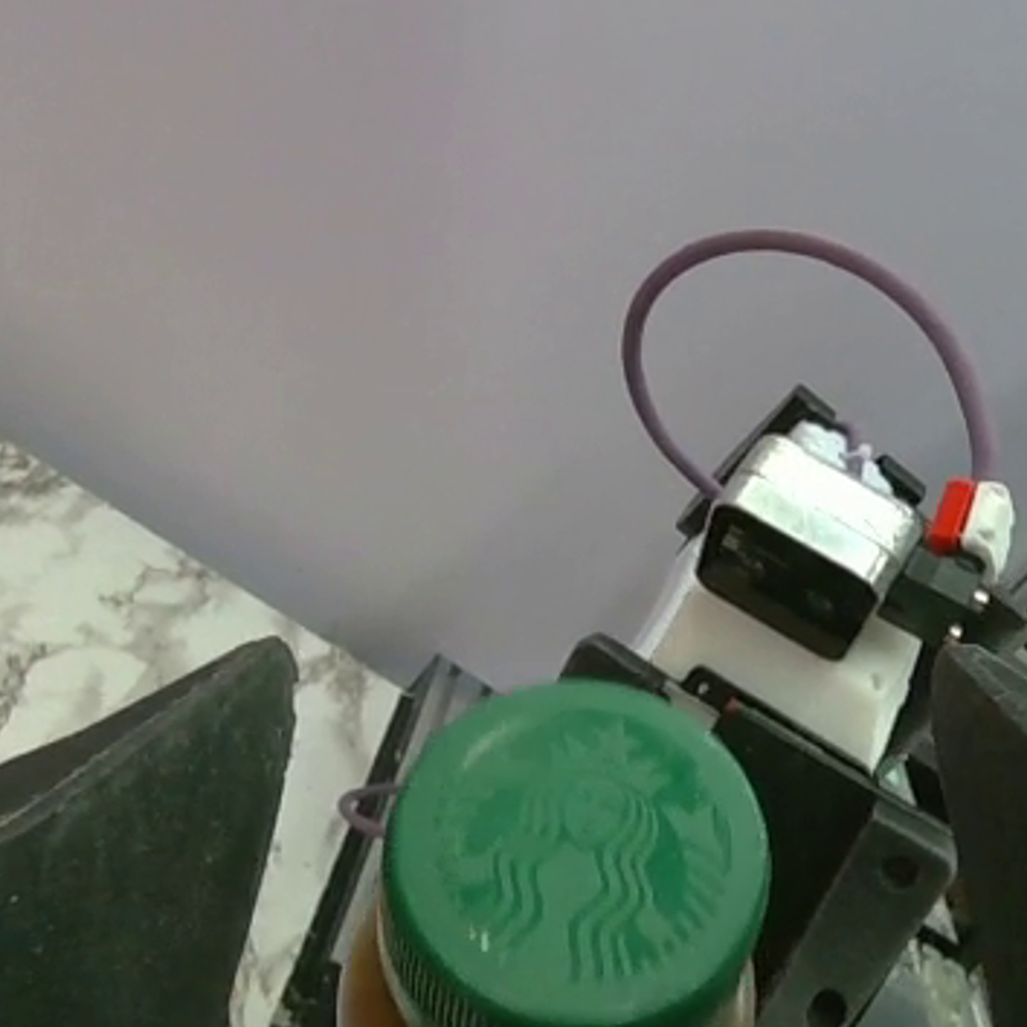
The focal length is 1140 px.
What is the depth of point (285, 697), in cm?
14.6
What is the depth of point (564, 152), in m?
0.711
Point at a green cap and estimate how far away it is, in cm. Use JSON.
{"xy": [578, 836], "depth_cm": 11.3}
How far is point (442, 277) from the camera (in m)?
0.748
